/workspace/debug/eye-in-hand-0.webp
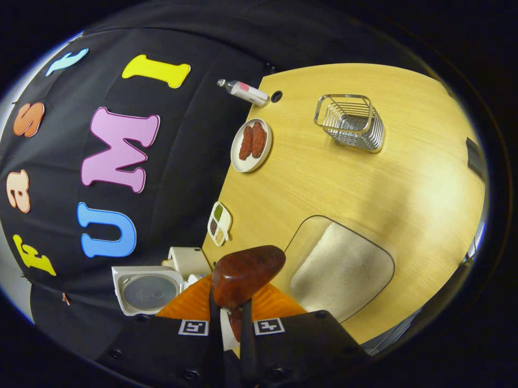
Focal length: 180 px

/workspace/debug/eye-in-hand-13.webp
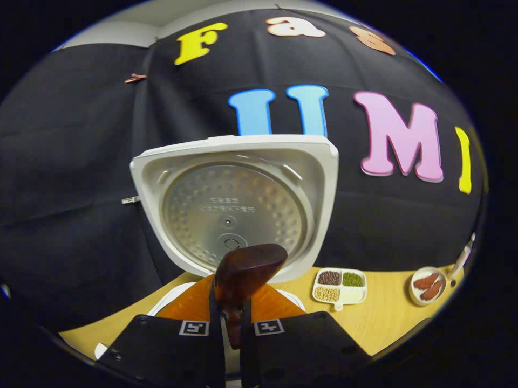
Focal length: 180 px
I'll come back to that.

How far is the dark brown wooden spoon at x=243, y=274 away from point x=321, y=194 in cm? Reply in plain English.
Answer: Roughly 12.8 centimeters in a straight line.
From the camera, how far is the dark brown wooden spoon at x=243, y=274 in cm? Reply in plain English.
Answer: I'd say 7.7 centimeters.
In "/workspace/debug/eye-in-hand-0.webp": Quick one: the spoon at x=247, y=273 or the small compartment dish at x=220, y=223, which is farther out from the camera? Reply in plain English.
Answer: The farther one is the small compartment dish.
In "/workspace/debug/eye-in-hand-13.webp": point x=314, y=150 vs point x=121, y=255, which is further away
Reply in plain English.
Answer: Point x=121, y=255.
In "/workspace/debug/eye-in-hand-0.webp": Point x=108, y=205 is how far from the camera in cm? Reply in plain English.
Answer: It's roughly 50.3 centimeters from the lens.
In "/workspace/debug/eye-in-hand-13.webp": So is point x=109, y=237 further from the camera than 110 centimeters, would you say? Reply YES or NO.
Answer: NO
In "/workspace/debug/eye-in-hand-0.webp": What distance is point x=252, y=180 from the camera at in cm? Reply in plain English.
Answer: It's about 53.6 centimeters away.
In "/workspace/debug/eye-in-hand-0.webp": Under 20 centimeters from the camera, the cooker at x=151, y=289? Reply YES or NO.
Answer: NO
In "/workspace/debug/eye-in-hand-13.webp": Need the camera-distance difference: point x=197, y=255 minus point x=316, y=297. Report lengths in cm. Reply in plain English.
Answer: -10.9 centimeters.
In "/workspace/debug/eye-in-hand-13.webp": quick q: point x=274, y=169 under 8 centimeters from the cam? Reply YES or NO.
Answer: NO
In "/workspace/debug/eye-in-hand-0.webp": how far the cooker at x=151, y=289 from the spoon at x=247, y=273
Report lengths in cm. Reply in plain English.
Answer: They're about 49.7 centimeters apart.
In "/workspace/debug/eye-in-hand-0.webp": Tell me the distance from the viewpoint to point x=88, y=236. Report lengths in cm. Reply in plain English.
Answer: About 45.9 centimeters.
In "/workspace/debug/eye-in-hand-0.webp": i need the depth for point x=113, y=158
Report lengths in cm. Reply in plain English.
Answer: Looks like 47.5 centimeters.
